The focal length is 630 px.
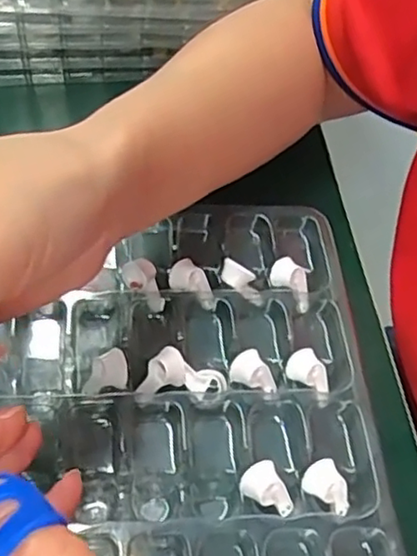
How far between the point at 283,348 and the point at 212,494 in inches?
2.79

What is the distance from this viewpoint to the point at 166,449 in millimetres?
259

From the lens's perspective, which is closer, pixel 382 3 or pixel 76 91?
pixel 382 3

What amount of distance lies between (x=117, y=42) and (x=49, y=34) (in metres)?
0.042

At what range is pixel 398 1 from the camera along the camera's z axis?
0.279m

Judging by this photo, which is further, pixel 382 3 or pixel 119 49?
pixel 119 49

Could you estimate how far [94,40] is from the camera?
1.244 ft

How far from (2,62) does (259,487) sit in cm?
29.5

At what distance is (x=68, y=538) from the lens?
129 millimetres

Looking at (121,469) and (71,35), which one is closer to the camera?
(121,469)

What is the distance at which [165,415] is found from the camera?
0.261 meters

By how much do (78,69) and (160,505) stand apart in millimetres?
273

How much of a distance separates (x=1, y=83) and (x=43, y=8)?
5.9 cm

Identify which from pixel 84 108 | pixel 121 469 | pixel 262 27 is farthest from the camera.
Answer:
pixel 84 108

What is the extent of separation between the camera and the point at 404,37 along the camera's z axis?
278mm

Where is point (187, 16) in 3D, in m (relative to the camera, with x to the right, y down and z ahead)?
(-0.013, -0.162, 0.379)

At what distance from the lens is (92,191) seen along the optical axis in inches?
7.08

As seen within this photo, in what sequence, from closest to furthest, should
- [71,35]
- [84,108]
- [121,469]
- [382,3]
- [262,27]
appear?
[121,469]
[382,3]
[262,27]
[71,35]
[84,108]

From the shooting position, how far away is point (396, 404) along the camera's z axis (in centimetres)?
30.0

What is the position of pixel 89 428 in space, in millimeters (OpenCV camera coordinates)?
(-48, 60, 254)

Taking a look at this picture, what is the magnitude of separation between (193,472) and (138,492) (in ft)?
0.077

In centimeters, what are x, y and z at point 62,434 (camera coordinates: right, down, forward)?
(-5.8, 6.2, 25.0)

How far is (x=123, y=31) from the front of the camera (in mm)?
378
